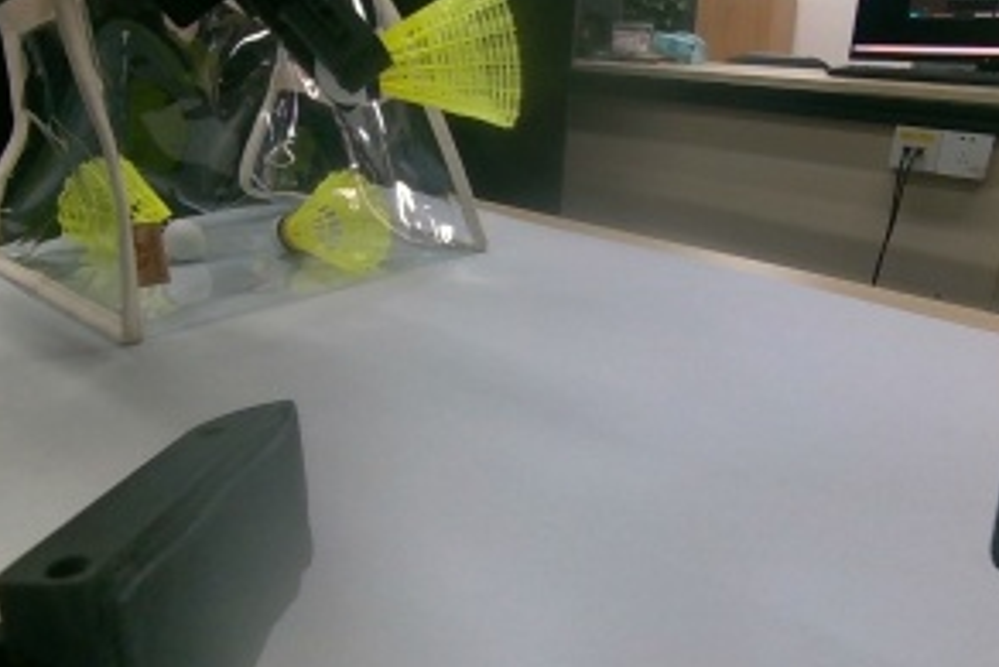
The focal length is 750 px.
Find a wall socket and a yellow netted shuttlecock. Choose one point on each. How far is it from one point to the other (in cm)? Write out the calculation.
Wall socket: at (956, 148), depth ≈ 135.2 cm
Yellow netted shuttlecock: at (449, 46), depth ≈ 30.3 cm
Difference across the image ≈ 78.8 cm
Depth difference = 135.2 − 30.3 = 104.9 cm
Total distance = √(difference across the image² + depth difference²) = √(78.8² + 104.9²) = 131.2 cm
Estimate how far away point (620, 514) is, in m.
0.252
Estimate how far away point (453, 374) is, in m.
0.349
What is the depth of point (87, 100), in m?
0.317
